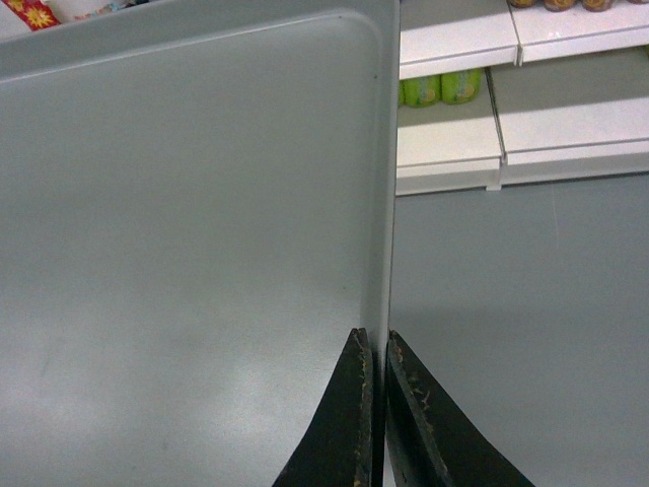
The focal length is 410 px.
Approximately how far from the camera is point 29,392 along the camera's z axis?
129 millimetres

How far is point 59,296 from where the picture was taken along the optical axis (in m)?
0.142

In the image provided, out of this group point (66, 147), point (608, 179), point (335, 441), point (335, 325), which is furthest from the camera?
point (608, 179)

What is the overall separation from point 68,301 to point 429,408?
12.8cm

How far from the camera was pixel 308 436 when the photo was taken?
0.216 feet

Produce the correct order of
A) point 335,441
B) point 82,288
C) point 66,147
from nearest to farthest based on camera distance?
1. point 335,441
2. point 82,288
3. point 66,147

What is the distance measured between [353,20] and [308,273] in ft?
0.367

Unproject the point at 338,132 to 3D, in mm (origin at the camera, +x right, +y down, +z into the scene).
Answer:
(2, -41, 143)

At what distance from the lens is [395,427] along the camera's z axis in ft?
0.257

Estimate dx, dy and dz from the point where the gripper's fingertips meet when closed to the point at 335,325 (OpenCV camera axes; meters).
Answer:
(-0.008, -0.002, 0.010)

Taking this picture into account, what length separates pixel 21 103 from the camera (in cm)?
21.3

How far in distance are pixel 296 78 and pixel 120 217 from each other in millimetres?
87

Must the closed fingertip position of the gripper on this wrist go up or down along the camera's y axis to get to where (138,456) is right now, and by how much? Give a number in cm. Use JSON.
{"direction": "down", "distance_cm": 3.4}

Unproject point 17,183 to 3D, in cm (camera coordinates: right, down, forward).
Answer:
(-14.1, -3.0, 18.3)

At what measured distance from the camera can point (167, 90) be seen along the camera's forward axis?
7.11 inches

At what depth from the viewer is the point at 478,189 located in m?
1.095

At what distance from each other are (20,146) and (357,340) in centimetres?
20.1

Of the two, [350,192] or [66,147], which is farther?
[66,147]

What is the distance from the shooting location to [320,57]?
0.534 ft

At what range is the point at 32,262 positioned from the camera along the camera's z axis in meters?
0.154

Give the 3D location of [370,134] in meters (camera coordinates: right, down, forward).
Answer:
(0.013, -0.039, 0.138)

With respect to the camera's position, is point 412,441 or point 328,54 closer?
point 412,441

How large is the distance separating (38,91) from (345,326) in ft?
0.703

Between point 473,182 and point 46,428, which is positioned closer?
point 46,428

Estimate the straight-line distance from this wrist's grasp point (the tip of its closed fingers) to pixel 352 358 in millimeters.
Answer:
17

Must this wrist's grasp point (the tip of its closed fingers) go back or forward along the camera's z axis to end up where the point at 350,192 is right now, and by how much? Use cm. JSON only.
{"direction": "forward", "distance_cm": 2.8}
